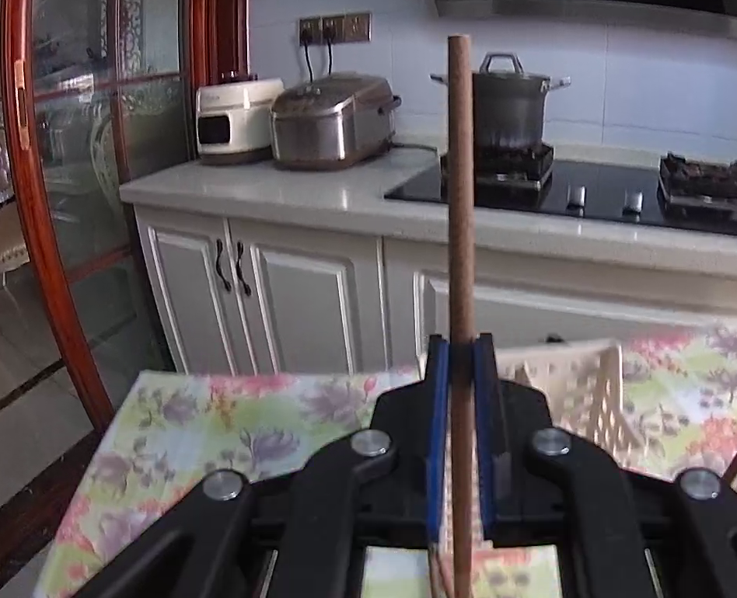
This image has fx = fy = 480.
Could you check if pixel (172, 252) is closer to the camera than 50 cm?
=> No
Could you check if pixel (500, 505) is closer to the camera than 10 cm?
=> Yes
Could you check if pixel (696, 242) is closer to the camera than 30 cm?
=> No
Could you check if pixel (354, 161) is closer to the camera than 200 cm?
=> Yes
